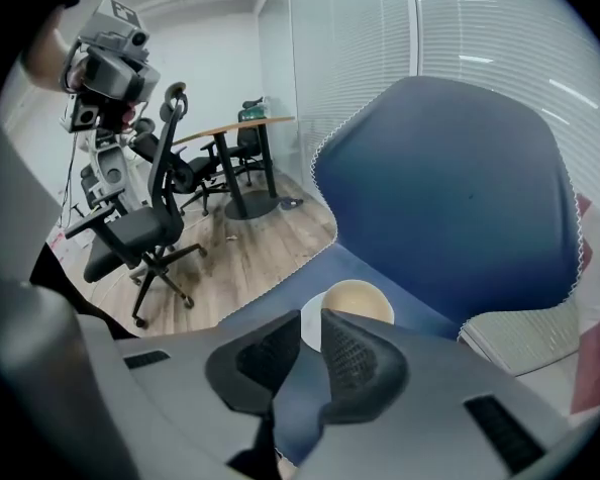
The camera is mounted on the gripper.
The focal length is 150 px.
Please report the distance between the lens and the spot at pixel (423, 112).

From the lens, the spot at pixel (423, 112) is about 147 mm away.

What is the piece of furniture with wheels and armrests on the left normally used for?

It is normally used for sitting on, typically while working at a desk or table.

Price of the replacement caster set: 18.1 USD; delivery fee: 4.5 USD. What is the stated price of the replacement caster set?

18.1 USD

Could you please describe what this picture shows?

A wrist or hand-held camera view shows dark gripper fingers in front of a blue seat holding a cup, with office chairs and a table in the background of a room.

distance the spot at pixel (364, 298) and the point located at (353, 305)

Straight-line distance, the spot at pixel (364, 298) to the point located at (353, 305): 26 mm.

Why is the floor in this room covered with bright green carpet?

The floor is not covered with green carpet; it has a light wood-look surface.

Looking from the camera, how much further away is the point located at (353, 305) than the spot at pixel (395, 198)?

Along the optical axis, the point located at (353, 305) lies beyond the spot at pixel (395, 198) by 50 mm.

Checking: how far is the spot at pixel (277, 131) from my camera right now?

Measured from the camera, the spot at pixel (277, 131) is 1792 mm away.

